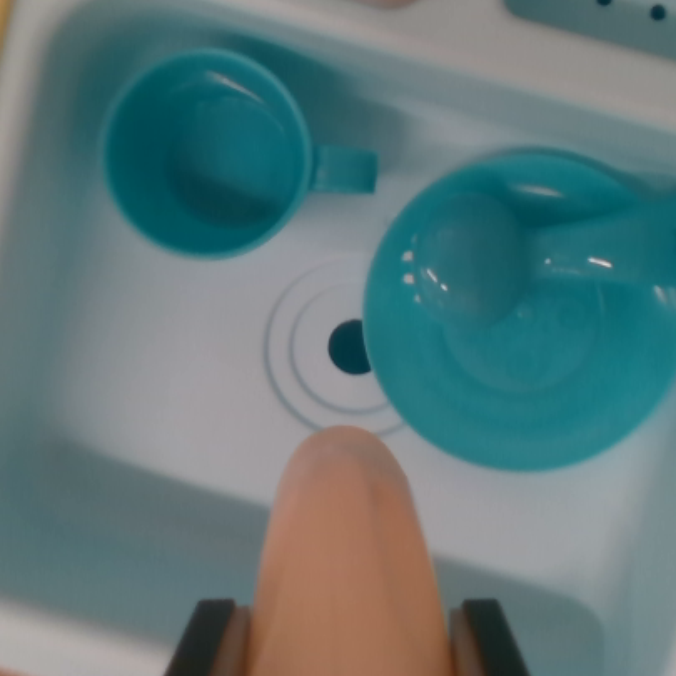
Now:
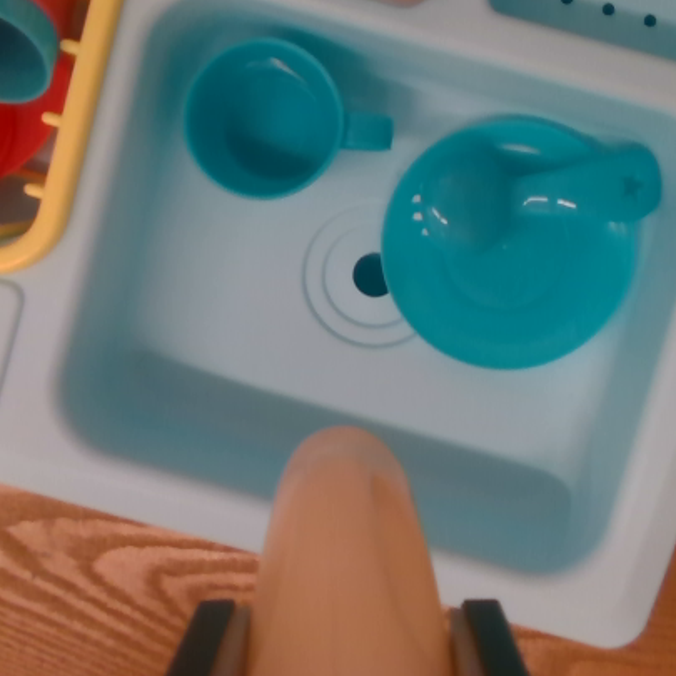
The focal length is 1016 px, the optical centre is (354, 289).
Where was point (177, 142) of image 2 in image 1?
[97, 183]
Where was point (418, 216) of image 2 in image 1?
[409, 278]
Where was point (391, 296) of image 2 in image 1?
[375, 375]
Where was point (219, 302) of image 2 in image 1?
[158, 381]
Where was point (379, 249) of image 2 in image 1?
[361, 316]
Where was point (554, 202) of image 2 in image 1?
[585, 261]
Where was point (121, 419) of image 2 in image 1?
[23, 539]
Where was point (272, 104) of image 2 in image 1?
[225, 131]
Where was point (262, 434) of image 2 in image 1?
[210, 553]
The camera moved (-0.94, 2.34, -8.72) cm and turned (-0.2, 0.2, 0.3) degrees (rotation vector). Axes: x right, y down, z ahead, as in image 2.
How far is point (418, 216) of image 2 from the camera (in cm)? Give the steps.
Match in image 1: (409, 278)
Lens distortion: small
With the camera's turn undone = (409, 278) rotated by (0.2, -0.2, -0.3) degrees = (405, 274)
Disparity in y = 274 - 216 = 58 px
Pixels from centre = 274 - 289 = -15 px
Depth = (focal length · move down - pixels from centre · move ahead) / disparity = (1016 · 2.34 - (-15) · (-8.72)) / 58 = (2377.44 - 130.8) / 58 = 2246.64 / 58 = 38.7 cm
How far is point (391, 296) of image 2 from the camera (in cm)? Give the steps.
Match in image 1: (375, 375)
Lens distortion: small
With the camera's turn undone = (375, 375) rotated by (0.2, -0.2, -0.3) degrees = (372, 371)
Disparity in y = 371 - 296 = 75 px
Pixels from centre = 371 - 289 = 82 px
Depth = (focal length · move down - pixels from centre · move ahead) / disparity = (1016 · 2.34 - 82 · (-8.72)) / 75 = (2377.44 - (-715.04)) / 75 = 3092.48 / 75 = 41.2 cm
